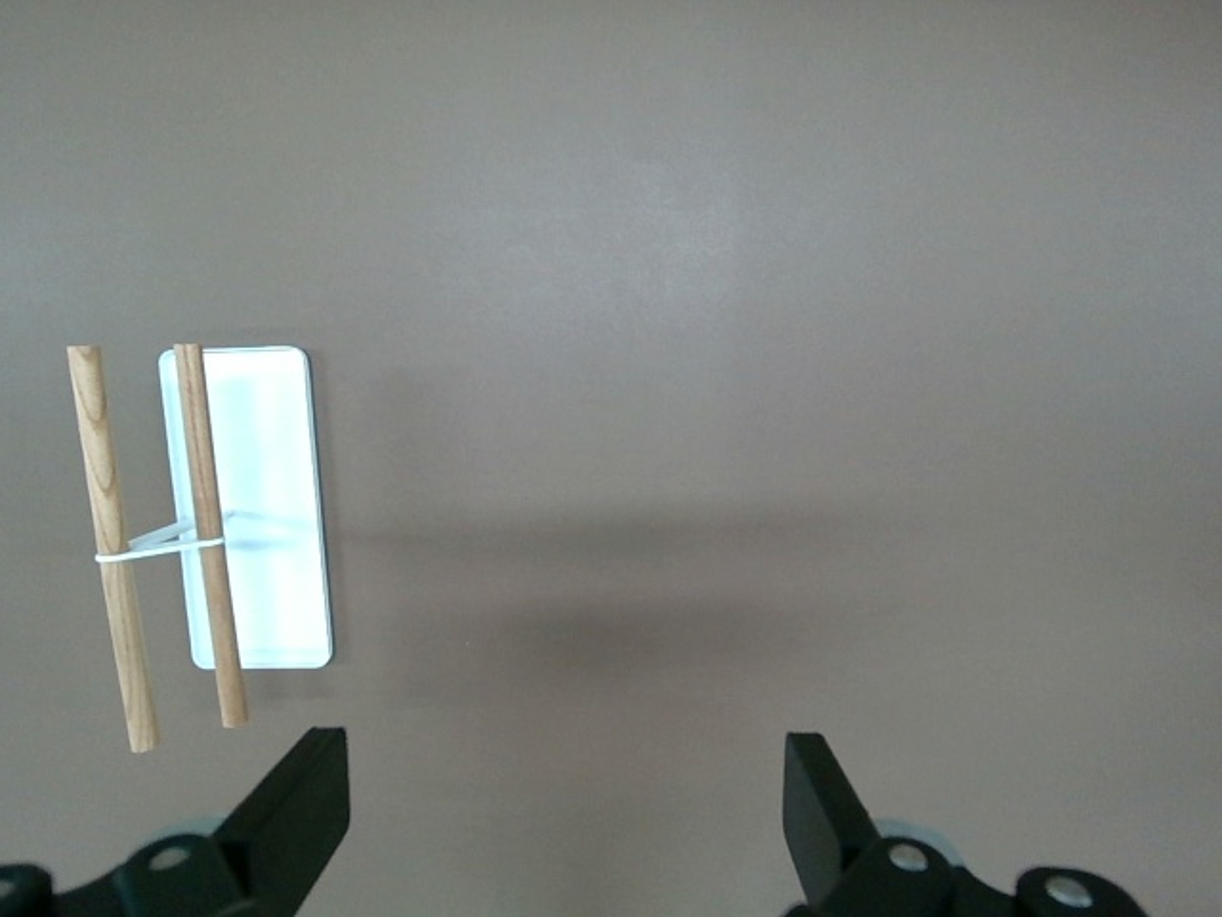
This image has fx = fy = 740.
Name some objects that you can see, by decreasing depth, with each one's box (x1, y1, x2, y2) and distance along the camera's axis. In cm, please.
- white rectangular board: [158, 346, 332, 669], 52.7 cm
- wooden stick: [174, 344, 248, 728], 42.3 cm
- wooden stick: [67, 346, 158, 753], 39.4 cm

